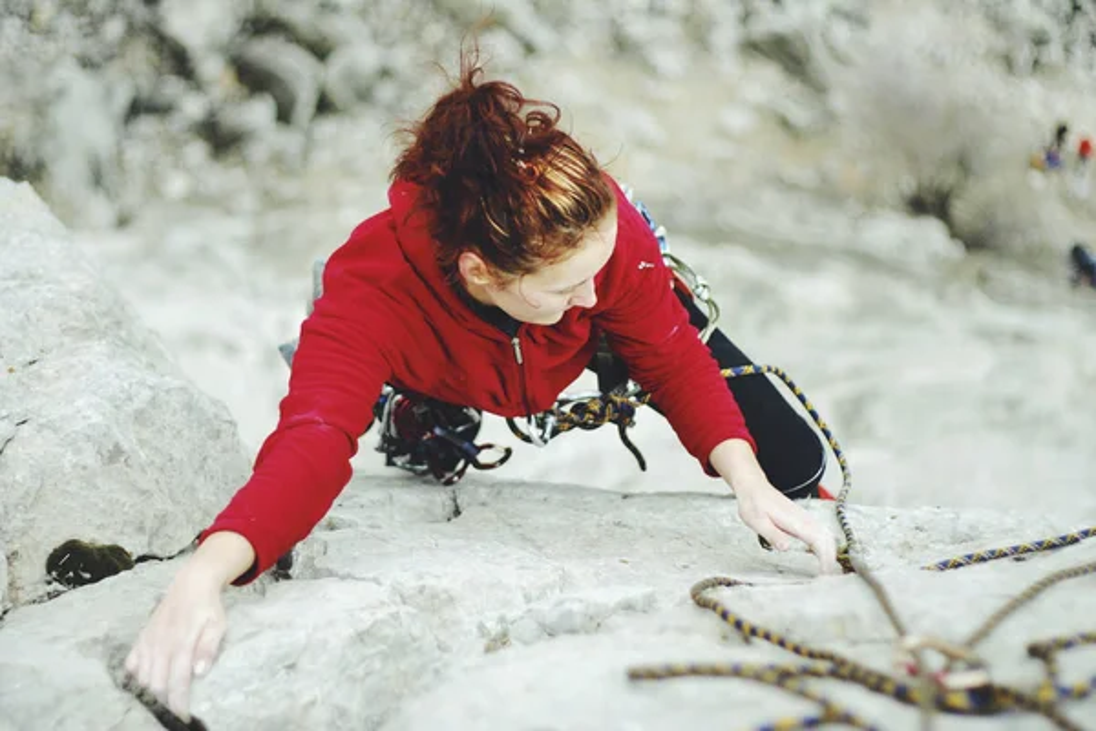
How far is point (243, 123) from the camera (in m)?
5.168
